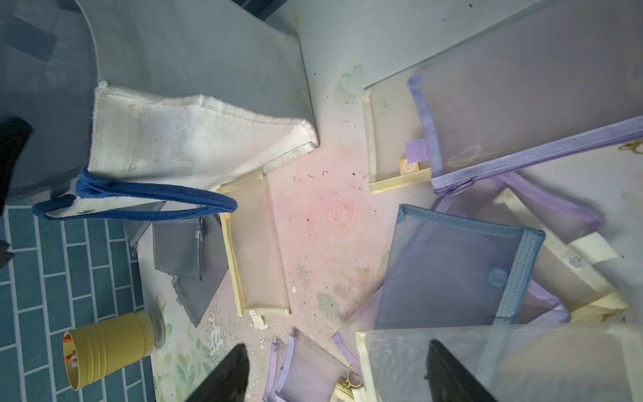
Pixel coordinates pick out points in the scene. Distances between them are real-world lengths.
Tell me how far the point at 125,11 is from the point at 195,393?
0.248 m

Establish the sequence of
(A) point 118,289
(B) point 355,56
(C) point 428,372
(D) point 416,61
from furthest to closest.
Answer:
(A) point 118,289 > (B) point 355,56 > (D) point 416,61 > (C) point 428,372

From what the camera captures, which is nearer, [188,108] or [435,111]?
[188,108]

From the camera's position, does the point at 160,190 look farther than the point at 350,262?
No

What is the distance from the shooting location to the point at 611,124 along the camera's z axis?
0.187m

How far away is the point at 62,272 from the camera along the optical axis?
0.612m

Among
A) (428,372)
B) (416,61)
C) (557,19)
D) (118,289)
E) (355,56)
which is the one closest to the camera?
(428,372)

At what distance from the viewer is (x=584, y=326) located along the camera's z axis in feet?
0.594

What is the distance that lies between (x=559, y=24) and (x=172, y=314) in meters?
0.795

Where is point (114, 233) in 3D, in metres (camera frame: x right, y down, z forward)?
(-0.586, 0.087, 0.707)

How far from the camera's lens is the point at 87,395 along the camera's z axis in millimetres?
597

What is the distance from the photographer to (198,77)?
224 millimetres

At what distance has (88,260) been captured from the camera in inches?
25.70

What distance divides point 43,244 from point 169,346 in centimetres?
37.0

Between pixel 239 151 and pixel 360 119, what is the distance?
155 mm

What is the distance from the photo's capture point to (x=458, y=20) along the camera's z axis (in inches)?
9.89

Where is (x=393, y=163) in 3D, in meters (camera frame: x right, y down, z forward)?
(0.087, -0.041, 0.286)

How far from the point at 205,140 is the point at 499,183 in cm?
29.2

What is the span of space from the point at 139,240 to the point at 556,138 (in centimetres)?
87.2

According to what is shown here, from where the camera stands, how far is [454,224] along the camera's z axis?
0.224 m

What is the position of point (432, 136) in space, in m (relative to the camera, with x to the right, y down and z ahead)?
(0.115, -0.061, 0.247)

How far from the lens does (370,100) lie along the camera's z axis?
303mm
